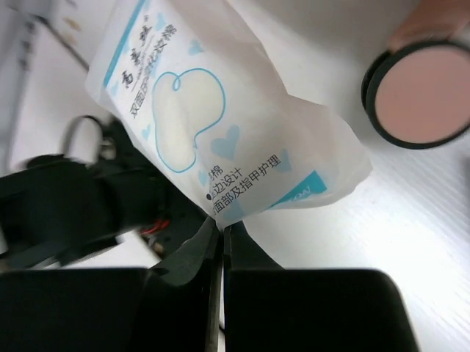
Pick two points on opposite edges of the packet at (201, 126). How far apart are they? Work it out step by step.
Real span ≈ 6.8 cm
Opposite edges: (158, 169), (270, 60)
Span in pixels = √((270 - 158)² + (169 - 60)²) = 156 px
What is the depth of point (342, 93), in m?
0.20
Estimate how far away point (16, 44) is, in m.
0.45
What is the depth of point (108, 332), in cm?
2.9
